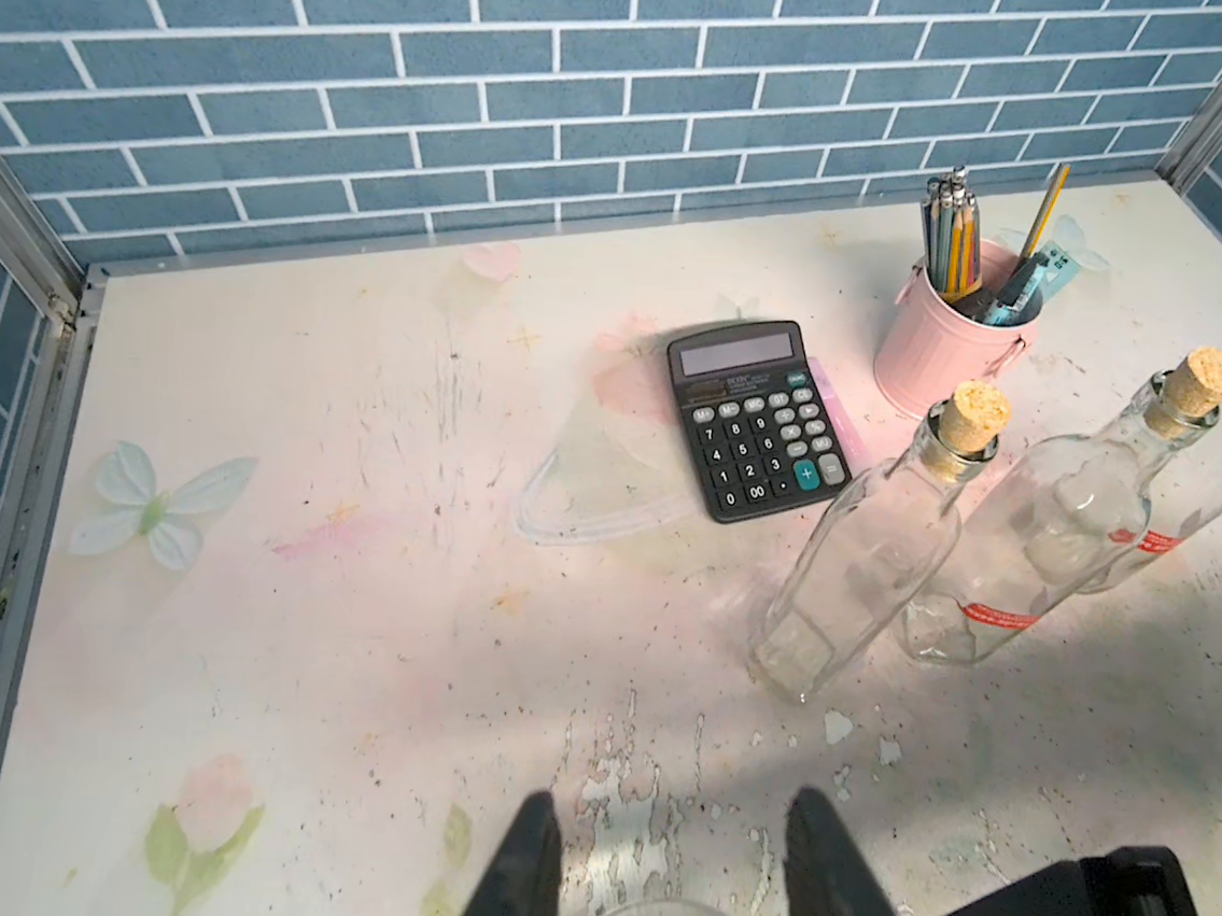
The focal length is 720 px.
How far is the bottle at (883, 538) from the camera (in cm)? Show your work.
Physical span ≈ 5.3 cm
Opposite edges: (838, 497), (927, 578)
Span in the image = √((927 − 838)² + (578 − 497)²) = 120 px
Distance = focal length × physical span ÷ span in the image = 720 × 5.3 ÷ 120 = 31.8 cm
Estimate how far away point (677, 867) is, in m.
0.419
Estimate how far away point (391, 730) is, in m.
0.441
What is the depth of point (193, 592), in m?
0.473
